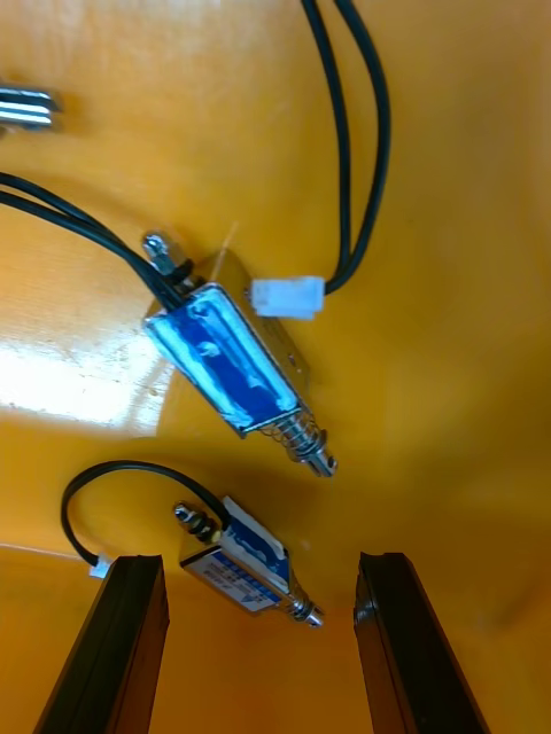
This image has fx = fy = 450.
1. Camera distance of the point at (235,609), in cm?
13.4
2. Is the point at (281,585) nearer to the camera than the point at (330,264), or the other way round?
point at (330,264)
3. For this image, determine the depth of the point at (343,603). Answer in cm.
14.0
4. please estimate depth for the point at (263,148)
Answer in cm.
6.8
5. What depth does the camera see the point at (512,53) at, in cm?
6.0
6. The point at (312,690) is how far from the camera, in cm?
12.2
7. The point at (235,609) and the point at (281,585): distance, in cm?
3.0
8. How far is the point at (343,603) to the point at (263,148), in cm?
13.3
